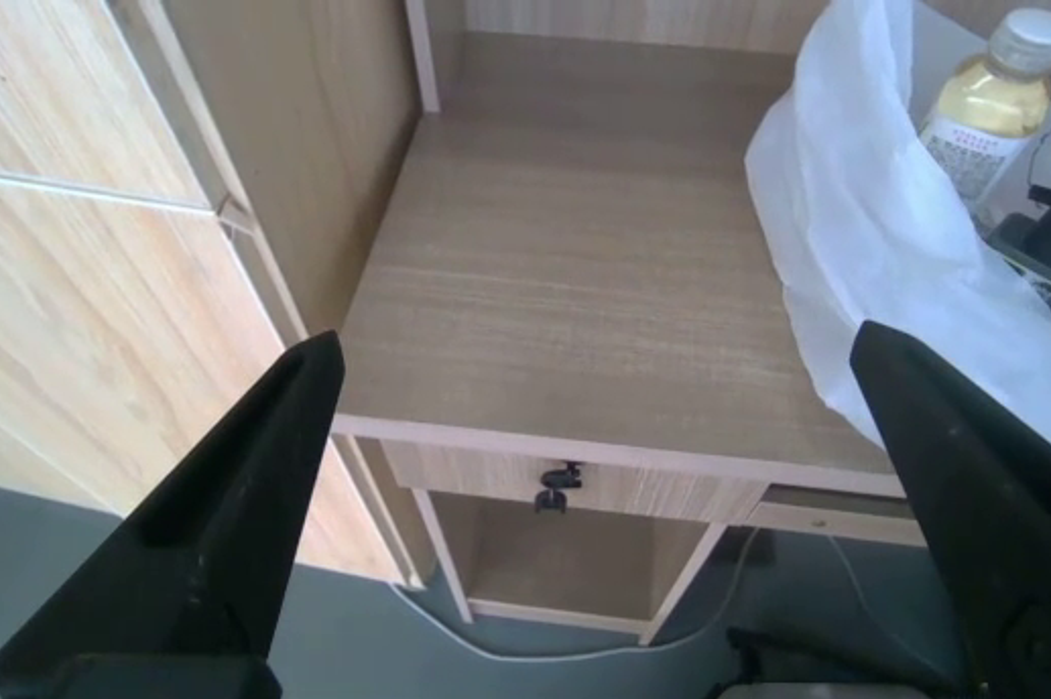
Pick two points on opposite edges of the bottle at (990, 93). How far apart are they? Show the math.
True size ≈ 6.0 cm
Edge pixels: (958, 68), (1037, 129)
Size in the image = √((1037 − 958)² + (129 − 68)²) = 100 px
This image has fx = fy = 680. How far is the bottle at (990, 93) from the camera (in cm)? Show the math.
Distance from the camera = focal length × true size / size in the image = 680 × 6.0 / 100 = 40.8 cm
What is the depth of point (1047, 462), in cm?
8.8
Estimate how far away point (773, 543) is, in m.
1.131
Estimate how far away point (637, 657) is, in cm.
102.7
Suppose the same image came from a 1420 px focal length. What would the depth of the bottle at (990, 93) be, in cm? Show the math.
Distance from the camera = focal length × true size / size in the image = 1420 × 6.0 / 100 = 85.2 cm
